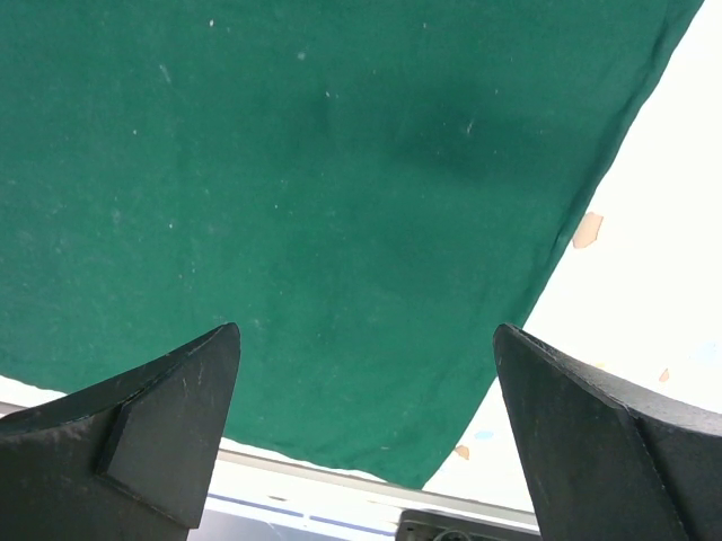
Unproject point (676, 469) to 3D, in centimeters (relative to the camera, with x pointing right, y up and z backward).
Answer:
(4.3, -2.7, -6.1)

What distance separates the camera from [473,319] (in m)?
0.24

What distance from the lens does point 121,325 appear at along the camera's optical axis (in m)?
0.28

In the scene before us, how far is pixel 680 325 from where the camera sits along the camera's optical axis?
0.23 meters

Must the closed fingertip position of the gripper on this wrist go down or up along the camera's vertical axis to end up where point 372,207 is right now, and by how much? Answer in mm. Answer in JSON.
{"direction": "up", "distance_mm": 50}

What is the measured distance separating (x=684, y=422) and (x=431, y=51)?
14.7 cm

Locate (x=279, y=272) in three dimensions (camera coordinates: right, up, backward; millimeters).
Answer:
(-48, 3, -236)

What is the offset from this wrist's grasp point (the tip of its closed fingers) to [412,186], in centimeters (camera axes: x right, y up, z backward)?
(2.0, 5.8, -4.8)

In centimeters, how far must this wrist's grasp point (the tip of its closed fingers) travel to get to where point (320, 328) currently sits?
11.3

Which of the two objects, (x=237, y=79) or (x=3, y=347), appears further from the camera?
(x=3, y=347)

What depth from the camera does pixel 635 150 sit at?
0.18 metres

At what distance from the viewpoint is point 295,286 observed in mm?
241

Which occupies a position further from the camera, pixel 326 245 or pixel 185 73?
pixel 326 245

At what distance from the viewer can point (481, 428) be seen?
0.30 metres

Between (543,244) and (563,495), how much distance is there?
0.13m

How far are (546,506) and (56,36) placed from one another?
0.24 meters

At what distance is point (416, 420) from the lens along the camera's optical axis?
0.967ft

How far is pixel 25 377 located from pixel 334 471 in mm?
251

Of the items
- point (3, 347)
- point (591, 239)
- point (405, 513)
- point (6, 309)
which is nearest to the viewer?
point (591, 239)

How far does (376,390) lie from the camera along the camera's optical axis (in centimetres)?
28.4

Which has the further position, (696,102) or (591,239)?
(591,239)

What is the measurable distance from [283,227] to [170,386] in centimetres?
13.0

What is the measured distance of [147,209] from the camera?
223 mm

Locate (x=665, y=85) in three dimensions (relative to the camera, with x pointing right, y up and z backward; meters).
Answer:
(0.109, 0.071, -0.161)

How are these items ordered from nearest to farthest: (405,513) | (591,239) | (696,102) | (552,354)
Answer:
(552,354), (696,102), (591,239), (405,513)

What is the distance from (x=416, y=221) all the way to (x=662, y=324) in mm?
140

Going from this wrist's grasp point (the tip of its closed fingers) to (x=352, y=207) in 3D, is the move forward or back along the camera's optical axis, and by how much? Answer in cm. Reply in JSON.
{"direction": "forward", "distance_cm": 5.8}
